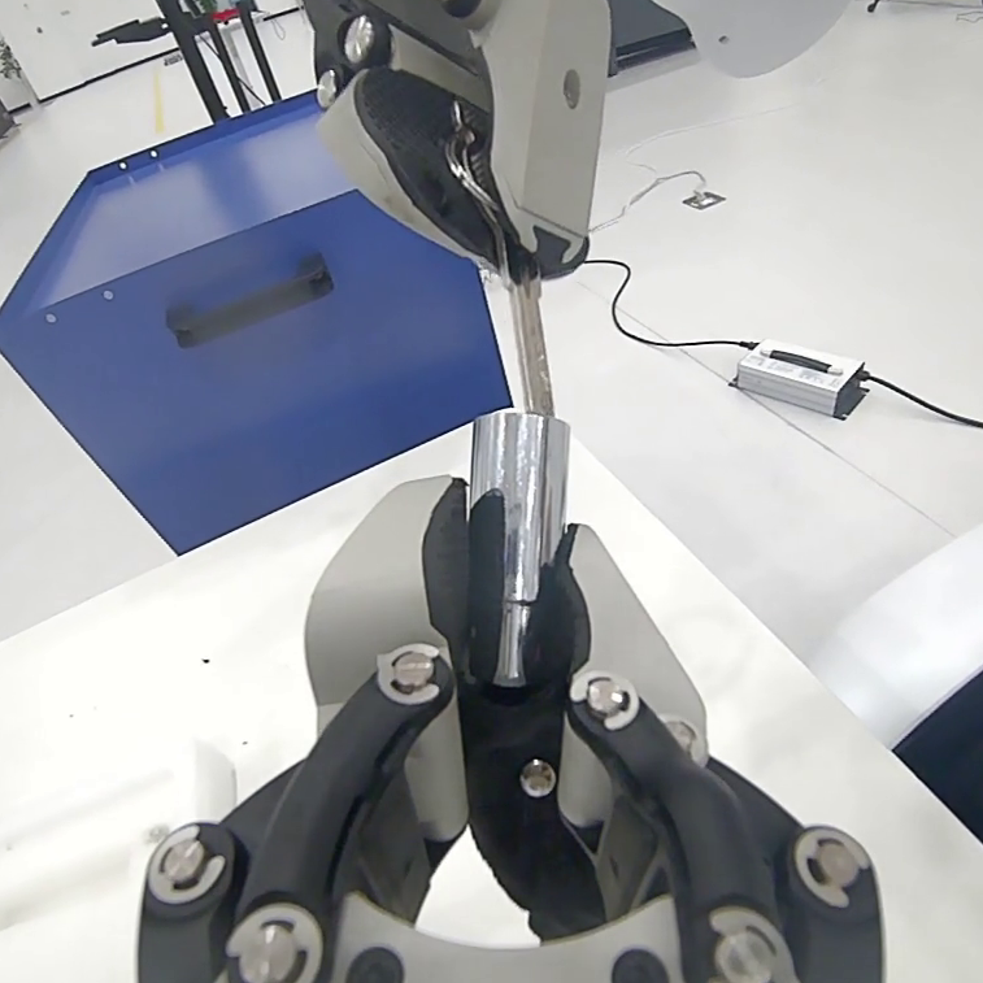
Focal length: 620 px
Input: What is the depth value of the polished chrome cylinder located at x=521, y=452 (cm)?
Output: It's roughly 11.6 cm from the lens.
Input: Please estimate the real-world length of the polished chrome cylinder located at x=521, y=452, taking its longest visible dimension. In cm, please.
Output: Estimated 5.0 cm.
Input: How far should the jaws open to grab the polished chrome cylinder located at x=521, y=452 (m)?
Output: Probably around 0.015 m.
